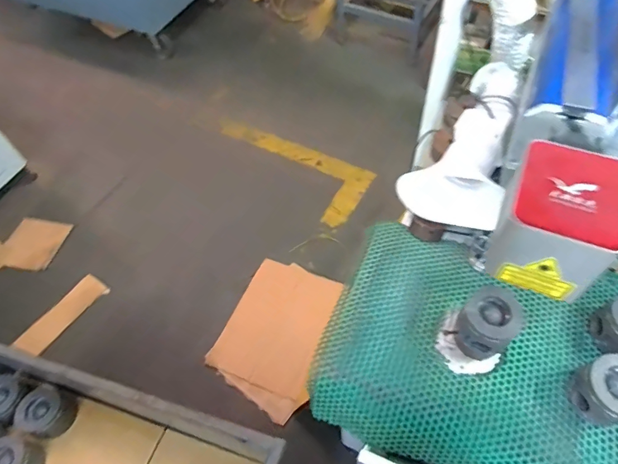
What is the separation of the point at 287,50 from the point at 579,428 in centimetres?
237.8

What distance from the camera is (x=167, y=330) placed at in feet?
5.938

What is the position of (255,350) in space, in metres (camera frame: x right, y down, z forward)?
(-0.191, 0.427, 1.549)

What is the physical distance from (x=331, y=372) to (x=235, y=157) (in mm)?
1662

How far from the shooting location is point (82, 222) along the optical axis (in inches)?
78.35

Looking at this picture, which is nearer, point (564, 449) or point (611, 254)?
point (611, 254)

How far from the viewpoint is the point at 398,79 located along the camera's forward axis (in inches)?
96.42

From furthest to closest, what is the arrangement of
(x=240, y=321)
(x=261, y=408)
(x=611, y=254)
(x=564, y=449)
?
(x=240, y=321) > (x=261, y=408) > (x=564, y=449) > (x=611, y=254)

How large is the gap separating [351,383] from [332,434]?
766 millimetres

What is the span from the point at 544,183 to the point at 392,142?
224.3 centimetres

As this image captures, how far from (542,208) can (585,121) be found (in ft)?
0.554

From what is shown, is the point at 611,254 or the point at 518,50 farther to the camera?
the point at 518,50

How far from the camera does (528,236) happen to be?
385mm

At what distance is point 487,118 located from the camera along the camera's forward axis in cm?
67.4

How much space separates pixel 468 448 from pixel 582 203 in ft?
1.481

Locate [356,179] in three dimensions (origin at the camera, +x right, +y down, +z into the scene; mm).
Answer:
(225, -247, 1974)

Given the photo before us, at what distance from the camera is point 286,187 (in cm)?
210.1

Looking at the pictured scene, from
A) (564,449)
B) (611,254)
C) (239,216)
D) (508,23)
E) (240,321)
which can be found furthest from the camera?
(239,216)

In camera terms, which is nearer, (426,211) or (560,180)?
(560,180)

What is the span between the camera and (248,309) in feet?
5.305

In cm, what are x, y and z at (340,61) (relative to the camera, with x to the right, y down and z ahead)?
(18.8, -100.8, 249.6)

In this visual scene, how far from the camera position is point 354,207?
1939mm

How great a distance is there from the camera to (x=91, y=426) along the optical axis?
993 mm
